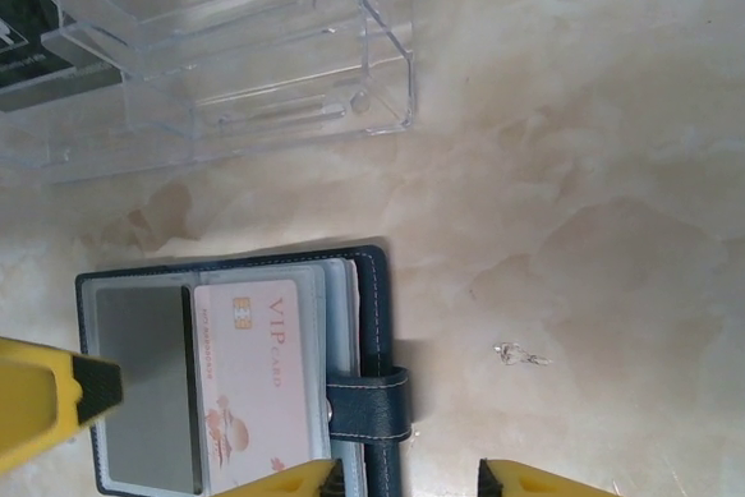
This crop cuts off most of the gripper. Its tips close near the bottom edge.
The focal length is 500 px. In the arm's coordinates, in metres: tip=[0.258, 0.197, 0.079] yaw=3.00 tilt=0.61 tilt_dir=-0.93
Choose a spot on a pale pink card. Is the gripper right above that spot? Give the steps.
Pale pink card: pixel (257, 367)
Where the gripper would land: (510, 400)
Error right in the image ≈ -0.089 m
Error up in the image ≈ 0.006 m
Image right, in the arm's axes = (cos(yaw), sin(yaw)) = (cos(3.00), sin(3.00)) = (-0.990, 0.141)
Image up, in the arm's axes = (-sin(yaw), cos(yaw)) = (-0.141, -0.990)
Move = error right · image right + error up · image up = -0.089 · (-0.990, 0.141) + 0.006 · (-0.141, -0.990) = (0.087, -0.018) m
New position = tip + move = (0.258, 0.197) + (0.087, -0.018) = (0.345, 0.179) m
Distance to move = √(0.087² + (-0.018)²) = 0.089 m
Lined up (within 0.02 m)? 0.089 ≥ 0.02, so no
